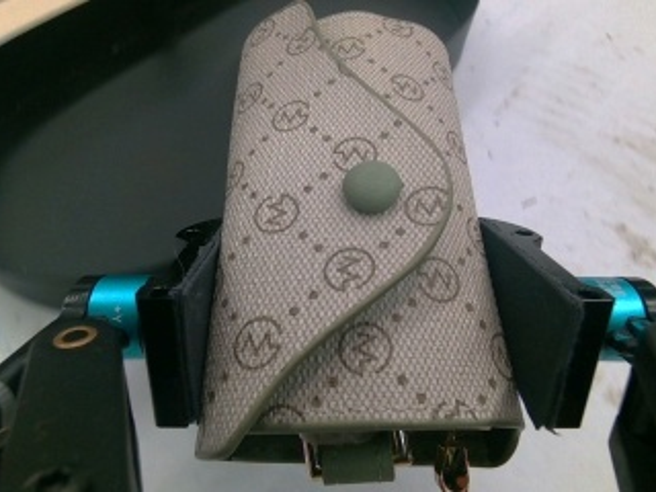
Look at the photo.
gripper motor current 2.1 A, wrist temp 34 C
i need the depth for the snap button at (372, 189)
Answer in m. 0.071
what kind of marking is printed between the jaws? It's a repeating pattern of circled letter-like logos joined by diagonal dotted lines.
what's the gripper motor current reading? The gripper motor current is 2.1 A.
I'd like the distance from the camera to the beige monogram key pouch at (345, 247). Answer in m. 0.070
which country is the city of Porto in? Porto is in Portugal.
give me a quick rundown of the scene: A two-jaw gripper with black pads and bright blue fittings has a beige patterned pouch between its jaws. The pouch has a curved flap with green trim and a round green button. Behind it there's a dark container on a whitish, slightly marked surface.
Can you measure the beige monogram key pouch at (345, 247) to the snap button at (372, 189)? Answer in m. 0.010
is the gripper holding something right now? Yes, it looks like it.
Find the depth of point (296, 415). Answer in m. 0.067
